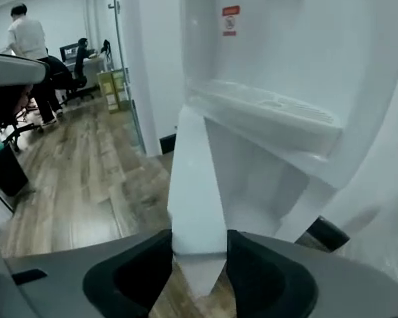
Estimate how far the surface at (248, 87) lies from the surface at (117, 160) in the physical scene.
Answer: 854 millimeters.
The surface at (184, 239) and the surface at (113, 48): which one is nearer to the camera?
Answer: The surface at (184, 239).
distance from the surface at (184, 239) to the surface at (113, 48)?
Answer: 3663 millimeters.
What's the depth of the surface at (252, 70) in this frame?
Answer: 177 millimeters.
